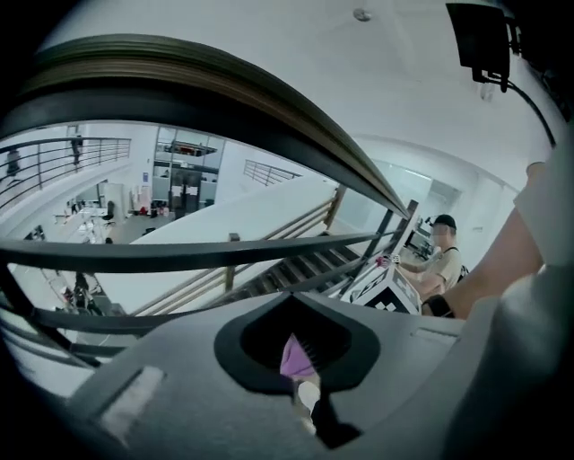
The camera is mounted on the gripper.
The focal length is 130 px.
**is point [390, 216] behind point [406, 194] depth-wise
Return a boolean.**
false

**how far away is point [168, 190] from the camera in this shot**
about 5.40 metres

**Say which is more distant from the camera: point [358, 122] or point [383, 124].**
point [358, 122]

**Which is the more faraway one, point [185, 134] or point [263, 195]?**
point [185, 134]

